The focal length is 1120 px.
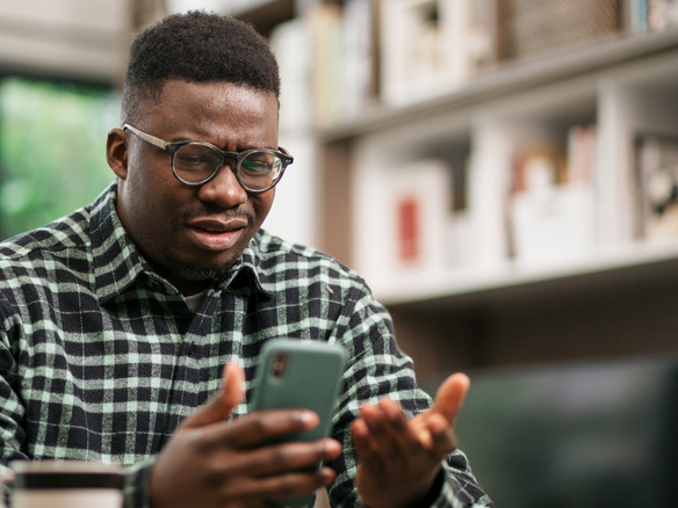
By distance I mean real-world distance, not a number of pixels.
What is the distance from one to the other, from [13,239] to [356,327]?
0.43 m

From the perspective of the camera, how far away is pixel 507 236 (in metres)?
2.68

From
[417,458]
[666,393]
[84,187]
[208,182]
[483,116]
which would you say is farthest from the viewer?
[84,187]

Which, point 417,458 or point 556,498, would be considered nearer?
point 417,458

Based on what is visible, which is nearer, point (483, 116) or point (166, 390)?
point (166, 390)

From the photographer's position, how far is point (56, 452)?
1218 millimetres

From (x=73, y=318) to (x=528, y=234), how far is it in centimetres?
151

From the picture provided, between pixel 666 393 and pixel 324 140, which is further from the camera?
pixel 324 140

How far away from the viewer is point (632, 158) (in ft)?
7.80

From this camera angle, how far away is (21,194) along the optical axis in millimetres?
4018

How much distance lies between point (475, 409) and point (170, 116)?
1594 mm

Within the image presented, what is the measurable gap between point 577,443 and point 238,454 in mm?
1673

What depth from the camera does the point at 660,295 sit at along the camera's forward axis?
8.73 ft

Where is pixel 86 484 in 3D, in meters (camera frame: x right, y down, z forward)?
(-0.19, 0.17, 0.83)

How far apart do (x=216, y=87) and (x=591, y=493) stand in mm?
1466

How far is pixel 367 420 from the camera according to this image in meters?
0.97

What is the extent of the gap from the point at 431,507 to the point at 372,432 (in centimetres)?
13

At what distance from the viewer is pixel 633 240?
237 cm

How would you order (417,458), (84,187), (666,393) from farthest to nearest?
(84,187) > (666,393) > (417,458)

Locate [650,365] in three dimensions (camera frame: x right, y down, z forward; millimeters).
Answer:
(634, 228, 2286)

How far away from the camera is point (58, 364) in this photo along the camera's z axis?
124cm

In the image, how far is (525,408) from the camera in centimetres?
257

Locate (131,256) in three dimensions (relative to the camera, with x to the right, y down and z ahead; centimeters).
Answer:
(-24, 0, 132)
